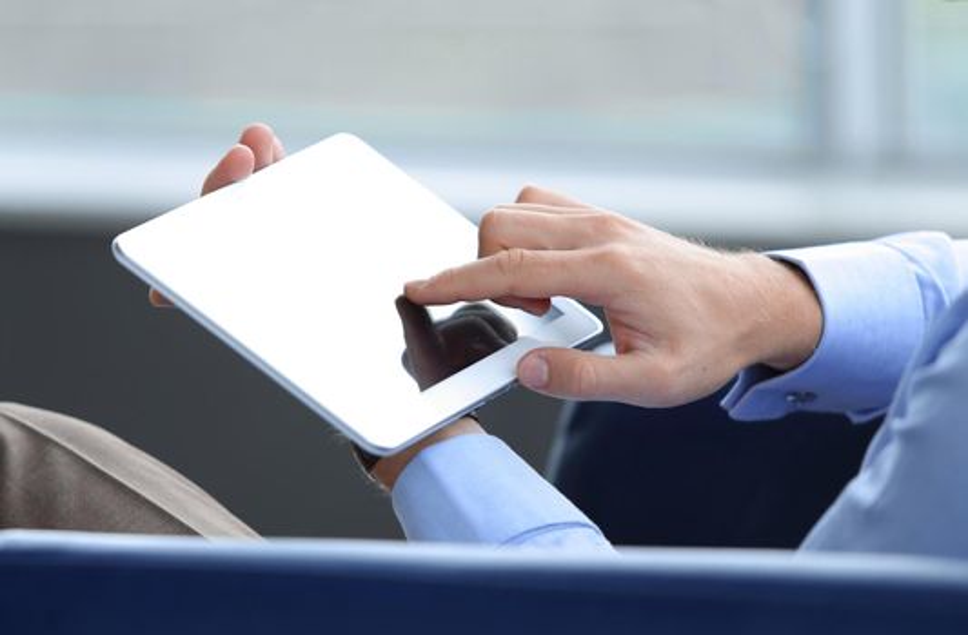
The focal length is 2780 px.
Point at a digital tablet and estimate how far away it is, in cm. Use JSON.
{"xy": [345, 291], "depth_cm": 124.1}
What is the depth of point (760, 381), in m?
1.334
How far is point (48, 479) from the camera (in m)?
1.361
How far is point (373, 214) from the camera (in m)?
1.317
